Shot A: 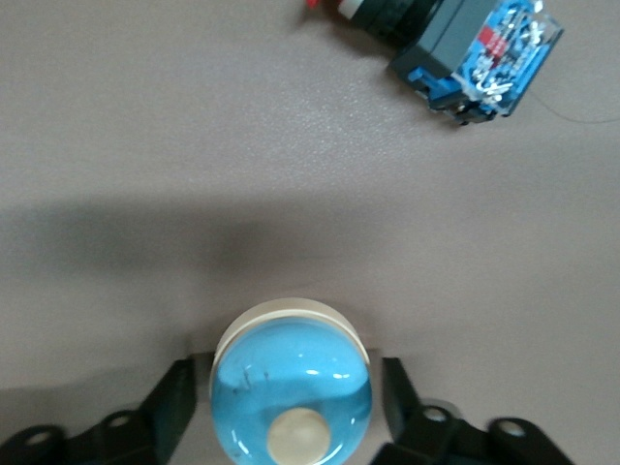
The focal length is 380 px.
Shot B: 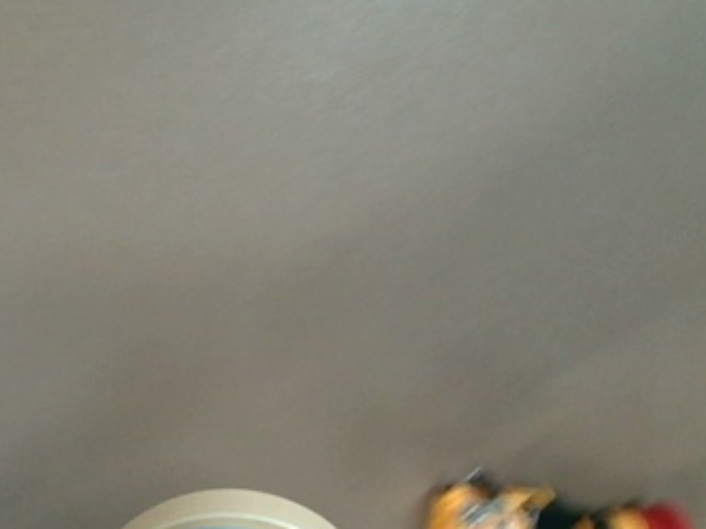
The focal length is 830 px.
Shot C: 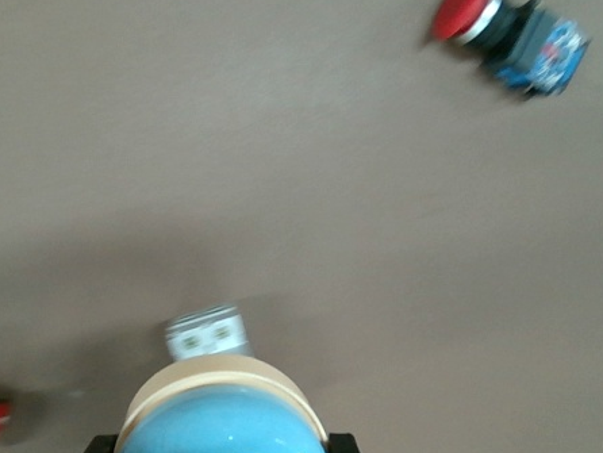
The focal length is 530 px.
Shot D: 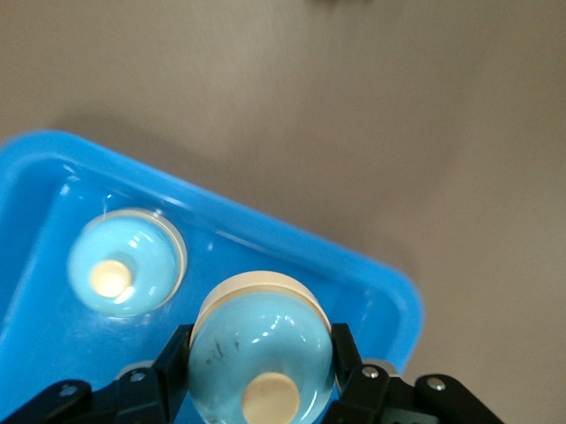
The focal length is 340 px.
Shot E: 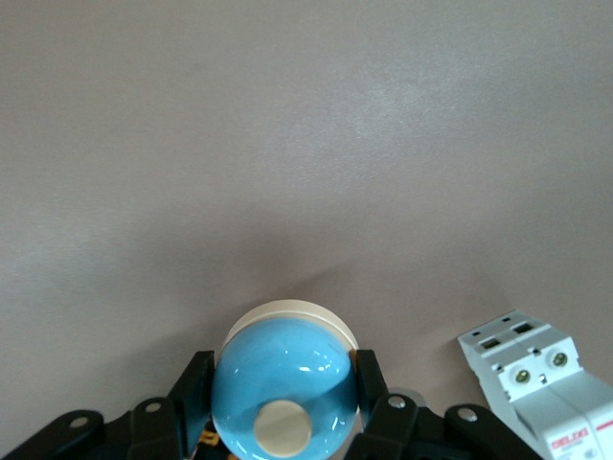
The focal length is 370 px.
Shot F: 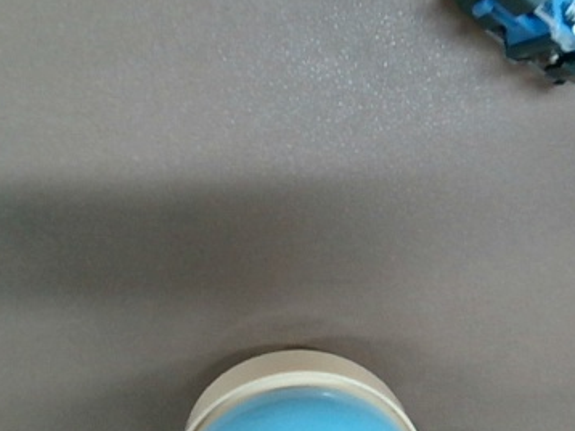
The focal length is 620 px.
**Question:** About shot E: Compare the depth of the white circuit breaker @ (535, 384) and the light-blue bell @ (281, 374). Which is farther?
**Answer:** The white circuit breaker.

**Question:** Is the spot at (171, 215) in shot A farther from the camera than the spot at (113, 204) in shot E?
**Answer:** No.

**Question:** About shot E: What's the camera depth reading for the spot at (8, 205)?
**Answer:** Approx. 0.187 m.

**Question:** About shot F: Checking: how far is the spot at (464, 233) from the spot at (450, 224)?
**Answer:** Approx. 0.005 m.

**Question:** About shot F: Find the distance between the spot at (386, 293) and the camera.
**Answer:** Approx. 0.161 m.

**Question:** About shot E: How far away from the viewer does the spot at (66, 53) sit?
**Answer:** Approx. 0.180 m.

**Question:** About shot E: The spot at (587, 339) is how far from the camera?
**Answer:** Approx. 0.205 m.

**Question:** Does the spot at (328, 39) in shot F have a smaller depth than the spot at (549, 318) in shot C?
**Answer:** Yes.

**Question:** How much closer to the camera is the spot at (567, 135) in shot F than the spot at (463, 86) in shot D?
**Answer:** 0.072 m.

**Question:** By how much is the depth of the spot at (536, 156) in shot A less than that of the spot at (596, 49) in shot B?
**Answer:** 0.115 m.

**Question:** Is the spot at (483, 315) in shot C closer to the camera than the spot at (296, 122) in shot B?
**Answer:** No.

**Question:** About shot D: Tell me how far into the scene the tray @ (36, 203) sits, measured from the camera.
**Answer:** Approx. 0.193 m.

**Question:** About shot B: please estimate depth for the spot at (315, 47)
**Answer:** Approx. 0.253 m.

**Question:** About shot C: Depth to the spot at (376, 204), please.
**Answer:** Approx. 0.324 m.

